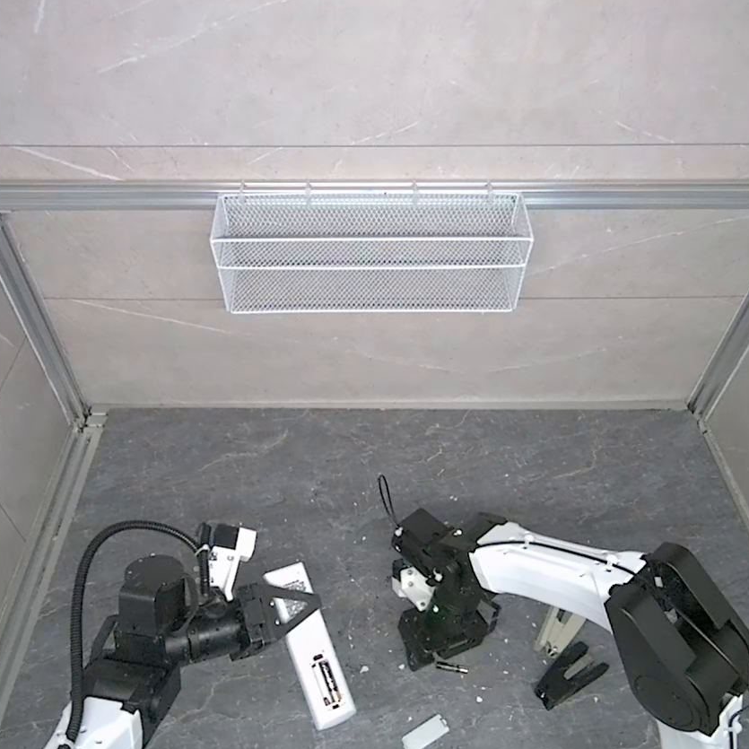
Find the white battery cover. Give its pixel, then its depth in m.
(422, 735), 0.849 m
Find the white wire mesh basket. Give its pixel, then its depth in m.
(261, 264), 0.952 m
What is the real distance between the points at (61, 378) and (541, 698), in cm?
96.4
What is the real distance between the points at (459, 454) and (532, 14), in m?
0.644
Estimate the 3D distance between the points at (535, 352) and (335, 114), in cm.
53.4
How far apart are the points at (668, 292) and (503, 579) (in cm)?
68.1
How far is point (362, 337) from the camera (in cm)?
115.0
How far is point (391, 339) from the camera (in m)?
1.148
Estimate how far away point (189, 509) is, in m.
1.089
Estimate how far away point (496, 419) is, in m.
1.212
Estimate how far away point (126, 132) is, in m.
0.883
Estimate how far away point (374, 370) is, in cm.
120.1
